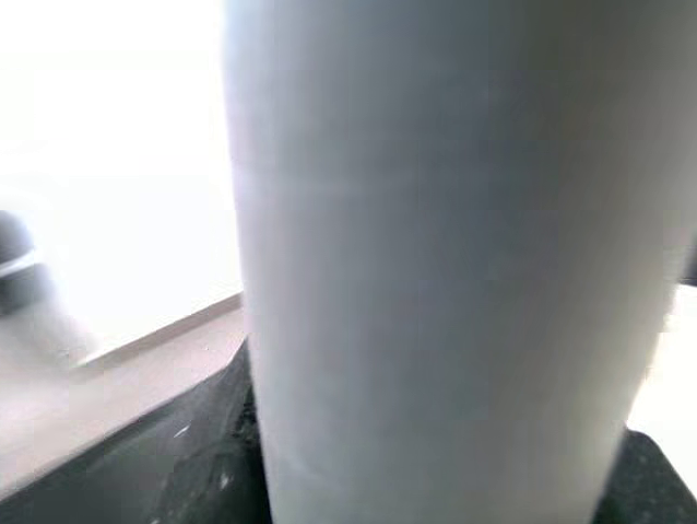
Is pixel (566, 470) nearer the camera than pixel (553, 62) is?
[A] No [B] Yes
A
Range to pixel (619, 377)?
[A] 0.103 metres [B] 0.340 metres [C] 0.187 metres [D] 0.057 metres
D
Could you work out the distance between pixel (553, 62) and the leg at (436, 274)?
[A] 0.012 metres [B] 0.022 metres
B
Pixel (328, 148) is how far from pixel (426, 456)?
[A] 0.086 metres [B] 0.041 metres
B
